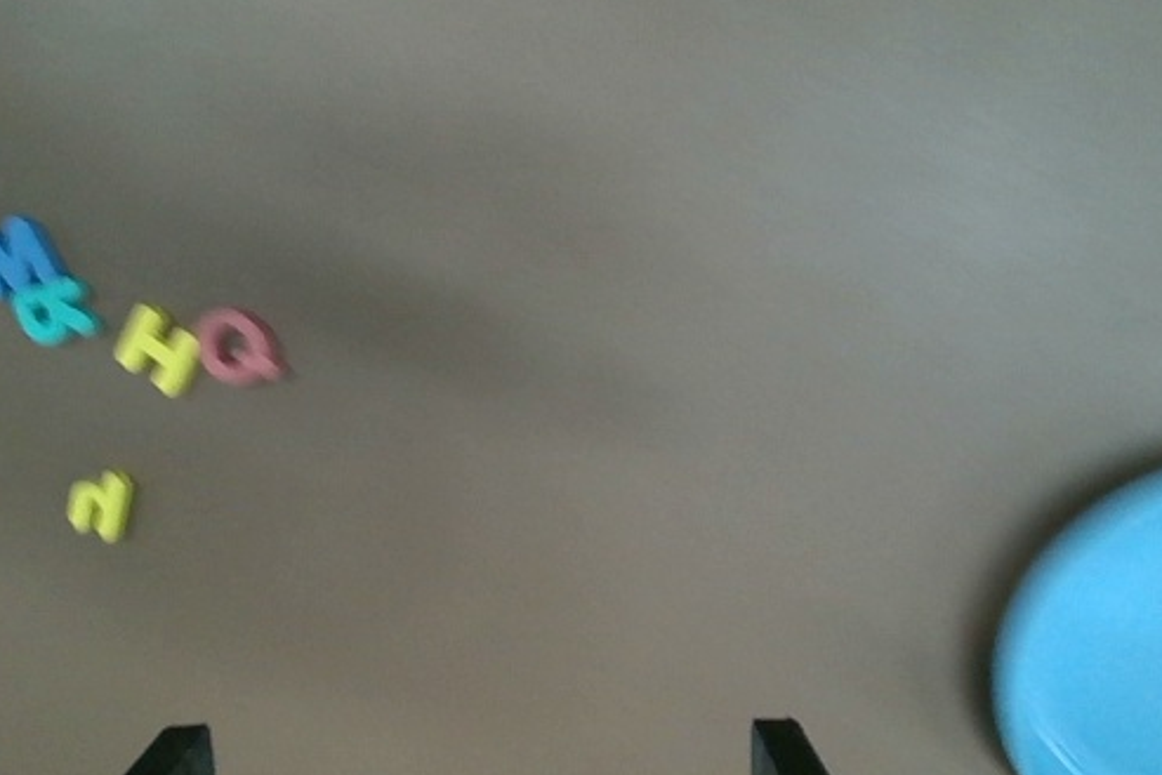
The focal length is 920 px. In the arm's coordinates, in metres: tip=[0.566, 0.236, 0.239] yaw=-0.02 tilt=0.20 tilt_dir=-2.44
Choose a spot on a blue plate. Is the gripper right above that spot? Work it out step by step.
Blue plate: at (1144, 651)
Spot straight below the gripper: (600, 402)
Gap right in the image ≈ 0.234 m
Gap up in the image ≈ -0.102 m
Image right, in the arm's axes = (cos(yaw), sin(yaw)) = (cos(-0.02), sin(-0.02)) = (1.000, -0.020)
Image up, in the arm's axes = (-sin(yaw), cos(yaw)) = (0.020, 1.000)
Move = gap right × image right + gap up × image up = 0.234 × (1.000, -0.020) + (-0.102) × (0.020, 1.000) = (0.232, -0.107) m
New position = tip + move = (0.566, 0.236) + (0.232, -0.107) = (0.798, 0.129) m
Length of the move = √(0.232² + (-0.107)²) = 0.255 m
Lined up (within 0.02 m)? 0.255 ≥ 0.02, so no
